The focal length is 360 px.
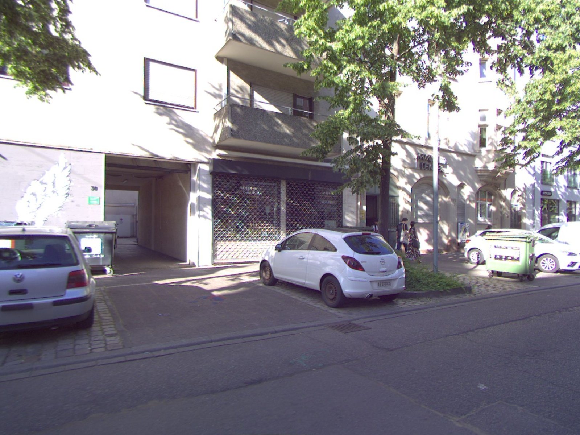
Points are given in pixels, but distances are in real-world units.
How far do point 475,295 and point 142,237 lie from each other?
57.3ft

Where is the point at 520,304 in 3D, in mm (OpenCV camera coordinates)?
(4516, 1634, 7181)

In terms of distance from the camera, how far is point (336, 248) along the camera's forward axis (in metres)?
6.90

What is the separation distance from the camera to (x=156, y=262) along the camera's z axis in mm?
12042

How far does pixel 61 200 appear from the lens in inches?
389

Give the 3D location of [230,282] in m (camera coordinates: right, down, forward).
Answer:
(-1.48, 1.54, 8.79)

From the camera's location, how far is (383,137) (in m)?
9.75

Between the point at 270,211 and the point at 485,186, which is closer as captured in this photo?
the point at 270,211

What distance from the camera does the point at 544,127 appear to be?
17.5m

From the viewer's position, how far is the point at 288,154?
14.1 meters

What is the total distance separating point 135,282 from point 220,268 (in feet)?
10.4

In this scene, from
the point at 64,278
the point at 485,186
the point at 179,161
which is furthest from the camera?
the point at 485,186

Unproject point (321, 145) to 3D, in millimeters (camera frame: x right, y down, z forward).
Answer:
(798, -1760, 9100)

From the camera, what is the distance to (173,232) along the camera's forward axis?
14443mm

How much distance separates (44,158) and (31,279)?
23.0 feet

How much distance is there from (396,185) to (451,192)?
4155 mm

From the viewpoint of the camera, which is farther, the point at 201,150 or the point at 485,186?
the point at 485,186

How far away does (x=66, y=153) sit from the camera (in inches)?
391

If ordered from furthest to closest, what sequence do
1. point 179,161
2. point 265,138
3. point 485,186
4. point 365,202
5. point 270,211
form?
1. point 485,186
2. point 365,202
3. point 270,211
4. point 179,161
5. point 265,138

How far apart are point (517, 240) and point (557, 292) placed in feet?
7.55

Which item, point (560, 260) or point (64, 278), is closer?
point (64, 278)

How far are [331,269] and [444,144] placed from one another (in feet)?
51.1

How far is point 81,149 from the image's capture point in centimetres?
1015
